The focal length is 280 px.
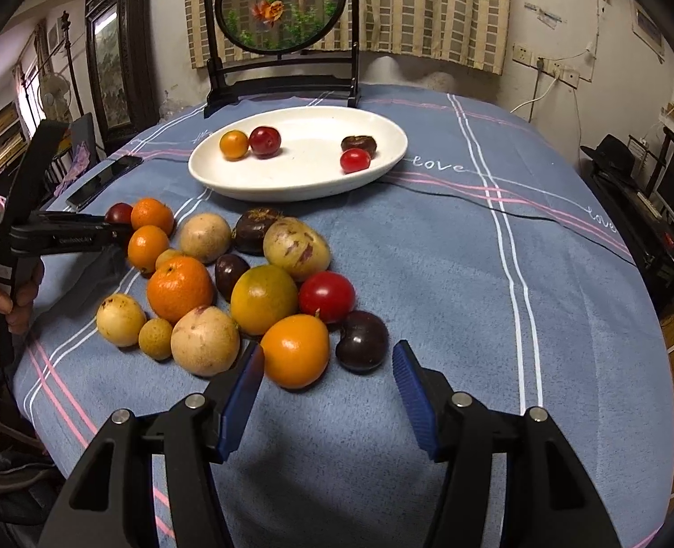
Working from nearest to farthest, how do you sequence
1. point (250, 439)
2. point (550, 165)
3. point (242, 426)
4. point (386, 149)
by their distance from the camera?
point (242, 426) → point (250, 439) → point (386, 149) → point (550, 165)

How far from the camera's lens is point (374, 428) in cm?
12.2

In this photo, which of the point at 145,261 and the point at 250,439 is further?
the point at 145,261

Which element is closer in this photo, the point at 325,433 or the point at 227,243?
the point at 325,433

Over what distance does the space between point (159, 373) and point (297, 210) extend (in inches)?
6.78

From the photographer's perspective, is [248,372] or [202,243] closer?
[248,372]

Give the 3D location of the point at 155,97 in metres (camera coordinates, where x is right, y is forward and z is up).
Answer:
(-1.107, 1.152, 1.096)

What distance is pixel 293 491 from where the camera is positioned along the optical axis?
9.7 cm

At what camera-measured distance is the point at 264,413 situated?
126 millimetres

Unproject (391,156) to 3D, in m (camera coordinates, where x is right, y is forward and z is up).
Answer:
(0.059, 0.275, 0.126)

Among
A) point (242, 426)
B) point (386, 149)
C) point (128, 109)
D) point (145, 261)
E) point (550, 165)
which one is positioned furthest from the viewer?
point (128, 109)

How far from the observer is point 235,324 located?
146mm

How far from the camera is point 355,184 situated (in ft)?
0.759

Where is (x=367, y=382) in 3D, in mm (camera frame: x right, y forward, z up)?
(16, 139, -58)

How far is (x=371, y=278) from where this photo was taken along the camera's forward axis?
18.5 cm

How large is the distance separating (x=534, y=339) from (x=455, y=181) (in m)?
0.190

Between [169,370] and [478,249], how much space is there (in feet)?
0.792

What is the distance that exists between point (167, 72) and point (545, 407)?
1971 millimetres

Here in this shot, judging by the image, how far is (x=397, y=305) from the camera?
0.170 m

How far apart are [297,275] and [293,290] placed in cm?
1.7

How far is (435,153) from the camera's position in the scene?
31.8 centimetres

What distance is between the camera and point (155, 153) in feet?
1.249

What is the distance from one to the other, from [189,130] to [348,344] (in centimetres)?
55.9
